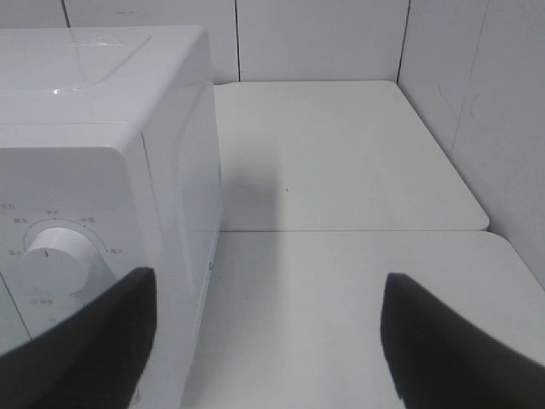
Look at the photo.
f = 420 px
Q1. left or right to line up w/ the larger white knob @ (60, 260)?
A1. left

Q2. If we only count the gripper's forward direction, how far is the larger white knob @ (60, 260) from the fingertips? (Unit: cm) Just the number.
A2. 10.7

